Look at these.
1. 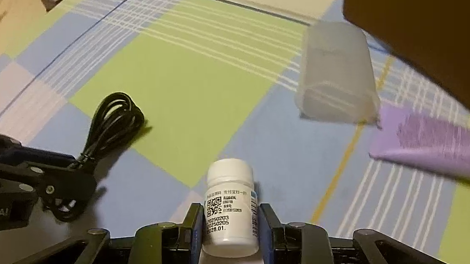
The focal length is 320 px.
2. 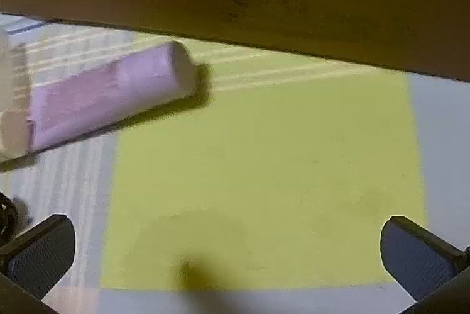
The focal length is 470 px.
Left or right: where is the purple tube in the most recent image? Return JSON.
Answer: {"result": "left"}
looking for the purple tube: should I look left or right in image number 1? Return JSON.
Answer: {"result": "right"}
